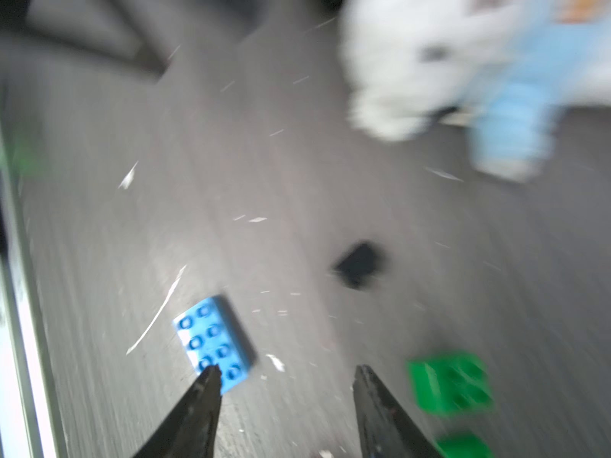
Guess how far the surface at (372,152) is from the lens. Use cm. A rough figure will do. 24 centimeters
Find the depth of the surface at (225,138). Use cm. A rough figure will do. 24 centimeters
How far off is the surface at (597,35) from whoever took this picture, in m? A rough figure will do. 0.17 meters
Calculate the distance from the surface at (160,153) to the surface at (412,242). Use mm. 246 millimeters
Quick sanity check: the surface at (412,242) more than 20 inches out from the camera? No
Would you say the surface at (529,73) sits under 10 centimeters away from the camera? No
